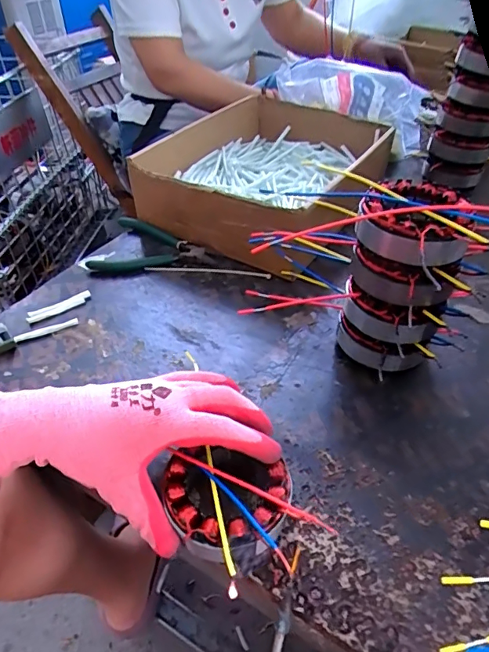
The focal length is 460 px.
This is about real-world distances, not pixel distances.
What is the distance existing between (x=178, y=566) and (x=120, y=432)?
65.0cm

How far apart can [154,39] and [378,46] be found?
0.449 meters

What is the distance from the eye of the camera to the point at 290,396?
411 millimetres

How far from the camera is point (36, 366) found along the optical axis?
42.7 cm

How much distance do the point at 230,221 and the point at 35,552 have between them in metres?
0.373

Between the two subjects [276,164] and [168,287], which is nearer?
[168,287]

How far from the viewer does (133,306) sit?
0.492m

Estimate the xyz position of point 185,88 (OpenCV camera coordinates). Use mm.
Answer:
(-117, -470, 915)

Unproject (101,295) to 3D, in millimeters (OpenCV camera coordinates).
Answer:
(-156, -33, 504)

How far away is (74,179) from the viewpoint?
1296 millimetres

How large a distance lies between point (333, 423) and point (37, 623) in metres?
0.697

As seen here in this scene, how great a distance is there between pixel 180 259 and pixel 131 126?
0.591 m

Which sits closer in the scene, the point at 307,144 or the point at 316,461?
the point at 316,461

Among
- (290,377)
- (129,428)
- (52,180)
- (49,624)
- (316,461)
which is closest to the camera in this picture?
(129,428)

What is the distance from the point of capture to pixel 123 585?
56.0 cm

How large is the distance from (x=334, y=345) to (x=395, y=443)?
0.377ft

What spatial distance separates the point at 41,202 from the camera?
111.2cm

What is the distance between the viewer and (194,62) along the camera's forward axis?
84.7 cm

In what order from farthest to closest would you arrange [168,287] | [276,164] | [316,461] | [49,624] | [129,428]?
[49,624]
[276,164]
[168,287]
[316,461]
[129,428]

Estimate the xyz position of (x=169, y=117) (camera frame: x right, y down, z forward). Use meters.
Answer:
(-0.158, -0.439, 0.976)

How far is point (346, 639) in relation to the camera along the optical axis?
0.907 feet

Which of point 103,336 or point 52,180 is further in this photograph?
point 52,180

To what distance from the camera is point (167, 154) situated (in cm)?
59.6
